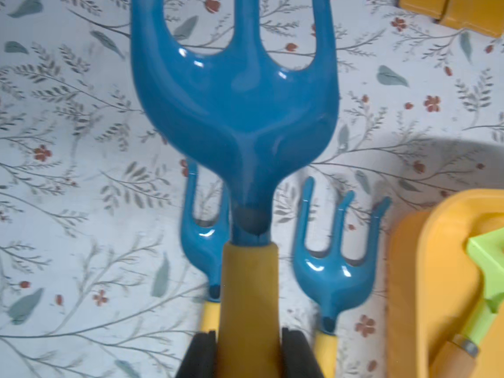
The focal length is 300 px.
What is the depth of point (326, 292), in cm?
24.7
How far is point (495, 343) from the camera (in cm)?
25.0
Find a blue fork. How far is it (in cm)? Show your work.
Location: (337, 284)
Endpoints: (296, 277), (369, 293)
Apparent size = sqrt((369 - 296)^2 + (293 - 277)^2) = 75 px
True size: about 6.2 cm
Depth = focal length * true size / apparent size = 300 * 6.2 / 75 = 24.8 cm
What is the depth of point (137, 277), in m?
0.248
